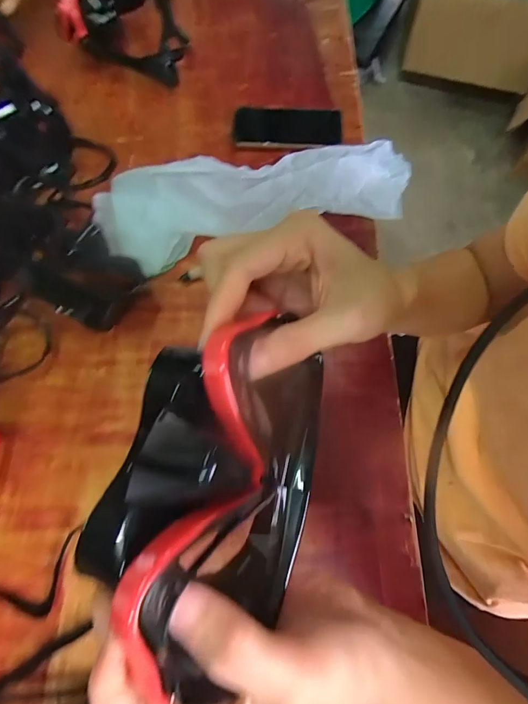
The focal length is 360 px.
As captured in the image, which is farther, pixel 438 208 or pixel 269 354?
pixel 438 208

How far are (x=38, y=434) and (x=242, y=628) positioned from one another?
13.75 inches

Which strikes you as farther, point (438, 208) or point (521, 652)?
point (438, 208)

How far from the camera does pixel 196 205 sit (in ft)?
1.486

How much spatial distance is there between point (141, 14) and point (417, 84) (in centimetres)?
138.2

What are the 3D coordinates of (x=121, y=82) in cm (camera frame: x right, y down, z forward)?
(-21.9, -42.2, 56.4)

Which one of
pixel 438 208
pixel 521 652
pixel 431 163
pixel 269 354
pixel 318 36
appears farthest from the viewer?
pixel 431 163

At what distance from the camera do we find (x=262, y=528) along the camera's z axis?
0.599 feet

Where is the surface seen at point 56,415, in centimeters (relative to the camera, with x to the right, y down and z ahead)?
(-21.7, 6.6, 40.3)

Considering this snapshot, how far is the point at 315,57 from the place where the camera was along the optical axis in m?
0.559

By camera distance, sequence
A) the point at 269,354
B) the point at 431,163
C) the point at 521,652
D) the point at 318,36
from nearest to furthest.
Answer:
the point at 269,354
the point at 521,652
the point at 318,36
the point at 431,163

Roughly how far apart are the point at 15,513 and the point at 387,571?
35.8 cm

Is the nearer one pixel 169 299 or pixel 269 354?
pixel 269 354

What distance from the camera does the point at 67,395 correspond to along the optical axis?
0.408 meters

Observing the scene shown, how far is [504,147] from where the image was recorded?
3.868 feet

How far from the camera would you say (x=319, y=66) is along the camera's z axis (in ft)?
1.815

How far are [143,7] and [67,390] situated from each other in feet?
2.156

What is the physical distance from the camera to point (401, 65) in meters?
1.459

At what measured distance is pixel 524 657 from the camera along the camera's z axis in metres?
0.348

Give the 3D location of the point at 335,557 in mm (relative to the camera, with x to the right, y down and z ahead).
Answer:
(67, 187, 332)

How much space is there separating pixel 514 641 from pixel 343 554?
0.218 metres

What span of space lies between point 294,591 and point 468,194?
1.556 m

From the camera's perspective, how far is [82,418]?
400 millimetres
